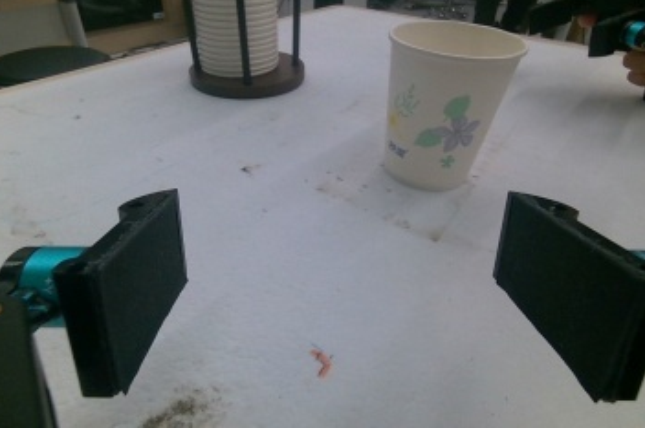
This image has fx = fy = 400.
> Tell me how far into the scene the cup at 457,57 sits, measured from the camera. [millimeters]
It's about 185 mm away.
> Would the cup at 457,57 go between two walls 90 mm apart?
yes
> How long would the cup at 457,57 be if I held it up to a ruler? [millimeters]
I make the cup at 457,57 about 97 mm.
